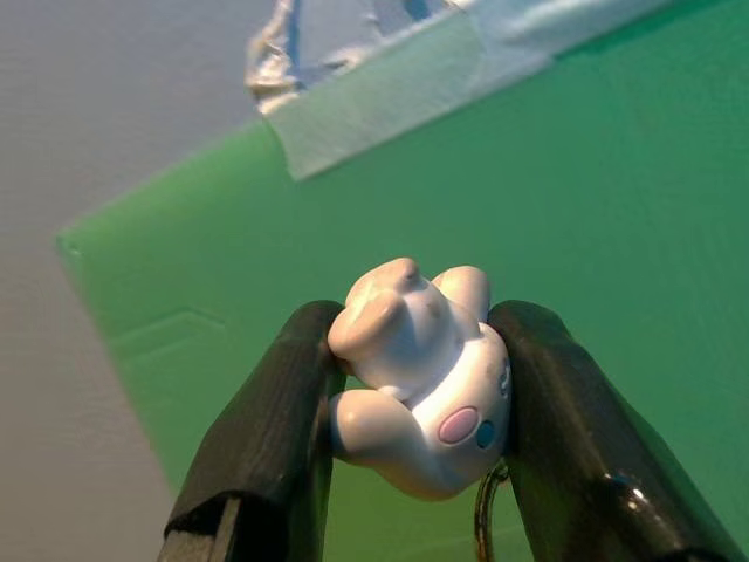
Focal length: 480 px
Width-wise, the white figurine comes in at 0.024 metres.
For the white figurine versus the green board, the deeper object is the green board.
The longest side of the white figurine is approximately 0.037 metres.
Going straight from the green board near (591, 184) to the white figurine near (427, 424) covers 0.072 metres.
